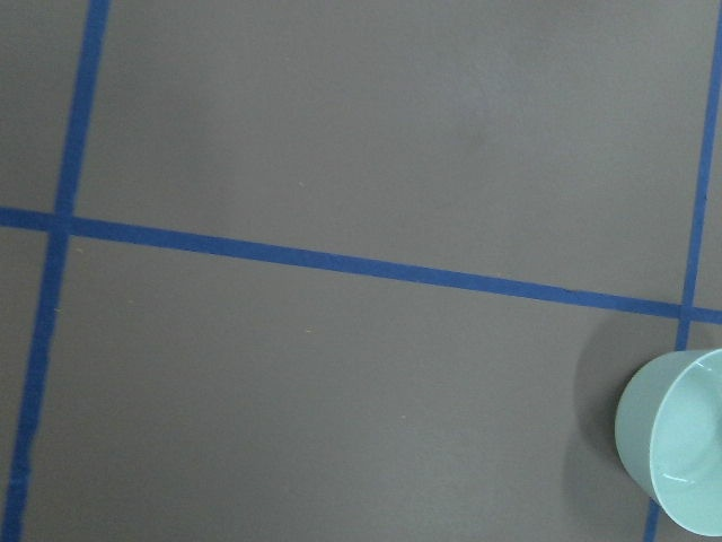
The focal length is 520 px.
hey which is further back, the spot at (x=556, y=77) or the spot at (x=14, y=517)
the spot at (x=556, y=77)
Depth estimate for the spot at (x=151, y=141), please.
28.1 centimetres
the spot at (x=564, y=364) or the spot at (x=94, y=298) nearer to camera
the spot at (x=94, y=298)
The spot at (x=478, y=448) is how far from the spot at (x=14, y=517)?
26.4 centimetres
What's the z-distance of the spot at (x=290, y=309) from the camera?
30.2 centimetres
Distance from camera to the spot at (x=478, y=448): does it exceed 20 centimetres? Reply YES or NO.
YES
